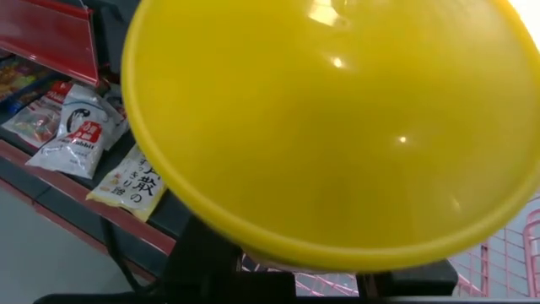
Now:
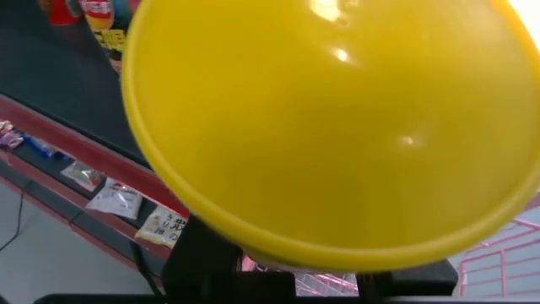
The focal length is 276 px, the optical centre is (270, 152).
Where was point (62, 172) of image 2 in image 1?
[3, 126]
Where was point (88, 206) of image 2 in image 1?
[29, 163]
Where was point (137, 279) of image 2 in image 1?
[107, 264]
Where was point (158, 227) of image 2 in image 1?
[117, 187]
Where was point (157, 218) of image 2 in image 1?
[117, 176]
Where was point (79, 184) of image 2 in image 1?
[24, 140]
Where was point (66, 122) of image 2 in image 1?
out of view
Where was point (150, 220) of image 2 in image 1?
[108, 179]
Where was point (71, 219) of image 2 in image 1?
[35, 197]
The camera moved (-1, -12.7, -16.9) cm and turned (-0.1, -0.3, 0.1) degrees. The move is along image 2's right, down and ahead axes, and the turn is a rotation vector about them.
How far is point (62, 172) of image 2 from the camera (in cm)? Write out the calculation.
Match in image 1: (3, 126)
Lens distortion: small
With the camera's turn undone = (3, 126) rotated by (0.1, 0.3, -0.1) degrees = (6, 126)
Disparity in x = 6 - 62 = -56 px
Pixels from centre = 6 - 270 = -264 px
Depth = (focal length * move right - pixels from centre * move ahead) / disparity = (276 * (-1) - (-264) * (-16.9)) / (-56) = (-276 - 4461.6) / (-56) = -4737.6 / (-56) = 84.6 cm
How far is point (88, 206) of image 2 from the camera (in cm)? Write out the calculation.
Match in image 1: (29, 163)
Lens distortion: small
With the camera's turn undone = (29, 163) rotated by (0.1, 0.3, -0.1) degrees = (32, 163)
Disparity in x = 32 - 88 = -56 px
Pixels from centre = 32 - 270 = -238 px
Depth = (focal length * move right - pixels from centre * move ahead) / disparity = (276 * (-1) - (-238) * (-16.9)) / (-56) = (-276 - 4022.2) / (-56) = -4298.2 / (-56) = 76.8 cm
